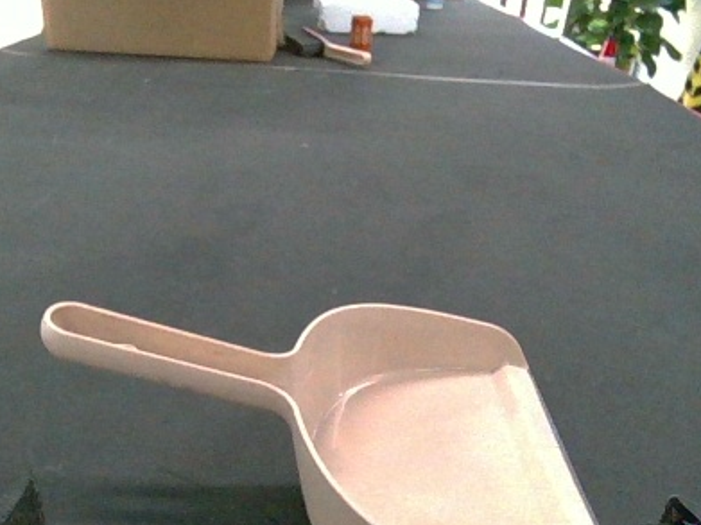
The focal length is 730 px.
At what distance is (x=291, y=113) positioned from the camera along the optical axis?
111.5 cm

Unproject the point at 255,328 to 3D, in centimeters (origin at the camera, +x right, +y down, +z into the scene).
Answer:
(-7.1, 4.9, 52.7)

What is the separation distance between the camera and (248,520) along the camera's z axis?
0.35 metres

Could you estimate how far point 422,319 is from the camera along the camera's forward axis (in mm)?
472

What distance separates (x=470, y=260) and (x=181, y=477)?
14.86 inches

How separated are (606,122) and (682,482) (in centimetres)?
86.7

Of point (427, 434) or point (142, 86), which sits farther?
point (142, 86)

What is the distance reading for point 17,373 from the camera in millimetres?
447

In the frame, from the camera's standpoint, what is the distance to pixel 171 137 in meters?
0.96

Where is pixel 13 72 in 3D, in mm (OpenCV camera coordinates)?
(-600, -340, 1257)

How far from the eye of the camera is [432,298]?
59.6 centimetres

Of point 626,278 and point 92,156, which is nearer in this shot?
point 626,278

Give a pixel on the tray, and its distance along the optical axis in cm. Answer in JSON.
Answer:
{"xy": [432, 479], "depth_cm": 39.0}

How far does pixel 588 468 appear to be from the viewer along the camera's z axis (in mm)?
416

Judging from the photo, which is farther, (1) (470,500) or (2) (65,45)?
(2) (65,45)

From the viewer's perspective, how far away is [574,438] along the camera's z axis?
17.32 inches

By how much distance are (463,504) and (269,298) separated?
25.4 cm

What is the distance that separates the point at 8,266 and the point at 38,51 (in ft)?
3.31
